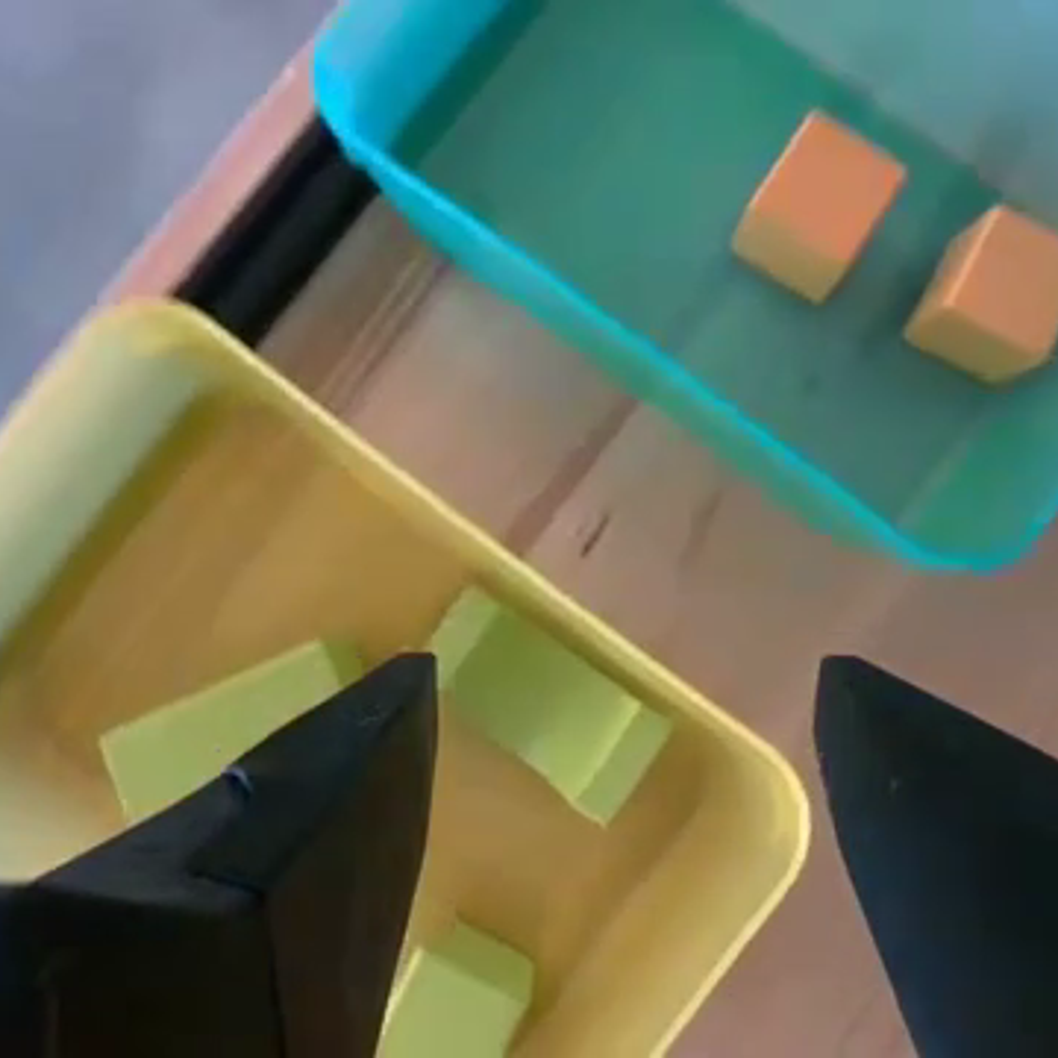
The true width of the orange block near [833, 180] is 2.9 cm.
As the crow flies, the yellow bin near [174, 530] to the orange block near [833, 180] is 19.4 cm.
